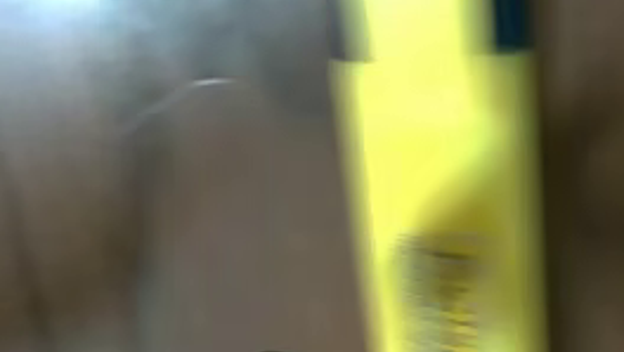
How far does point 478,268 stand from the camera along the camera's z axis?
0.358 ft

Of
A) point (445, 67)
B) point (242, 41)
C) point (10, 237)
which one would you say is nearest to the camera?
point (445, 67)

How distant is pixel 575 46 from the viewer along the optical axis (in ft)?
0.343

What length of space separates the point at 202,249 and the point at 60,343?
0.121ft

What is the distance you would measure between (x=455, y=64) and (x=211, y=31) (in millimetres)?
41

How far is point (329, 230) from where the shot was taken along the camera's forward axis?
0.128 metres

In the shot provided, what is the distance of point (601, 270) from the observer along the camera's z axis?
0.387 feet

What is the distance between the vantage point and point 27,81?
0.131m

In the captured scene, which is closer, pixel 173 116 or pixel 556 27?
pixel 556 27

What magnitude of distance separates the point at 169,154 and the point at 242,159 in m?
0.012

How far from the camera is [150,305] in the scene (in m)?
0.144

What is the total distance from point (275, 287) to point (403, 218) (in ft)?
0.114

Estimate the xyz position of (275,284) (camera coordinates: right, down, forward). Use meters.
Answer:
(-0.006, 0.018, 0.135)

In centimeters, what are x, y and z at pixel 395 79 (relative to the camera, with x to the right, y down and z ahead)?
(1.1, -1.3, 10.0)

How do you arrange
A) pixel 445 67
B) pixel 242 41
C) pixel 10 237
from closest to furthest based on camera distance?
pixel 445 67 < pixel 242 41 < pixel 10 237

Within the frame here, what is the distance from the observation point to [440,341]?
0.116 metres

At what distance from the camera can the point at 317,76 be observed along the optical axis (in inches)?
4.62

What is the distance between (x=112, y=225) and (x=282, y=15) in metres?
0.049

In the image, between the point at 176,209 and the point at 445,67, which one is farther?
the point at 176,209

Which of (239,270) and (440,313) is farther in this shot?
(239,270)

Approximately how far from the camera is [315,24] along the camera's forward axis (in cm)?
11.4

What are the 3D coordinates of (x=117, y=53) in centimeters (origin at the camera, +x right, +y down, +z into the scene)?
(-3.0, -1.9, 12.5)

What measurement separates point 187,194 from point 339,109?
0.100ft
